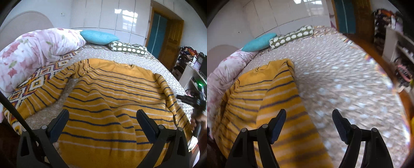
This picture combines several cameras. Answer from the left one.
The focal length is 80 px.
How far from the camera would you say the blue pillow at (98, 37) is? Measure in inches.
28.1 in
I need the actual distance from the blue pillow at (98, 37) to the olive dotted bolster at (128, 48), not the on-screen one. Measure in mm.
329 mm
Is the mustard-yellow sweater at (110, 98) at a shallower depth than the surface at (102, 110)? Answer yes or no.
no
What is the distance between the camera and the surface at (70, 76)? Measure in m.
0.340 m
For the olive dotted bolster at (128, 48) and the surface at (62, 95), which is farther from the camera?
the olive dotted bolster at (128, 48)
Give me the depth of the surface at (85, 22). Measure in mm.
1573 mm
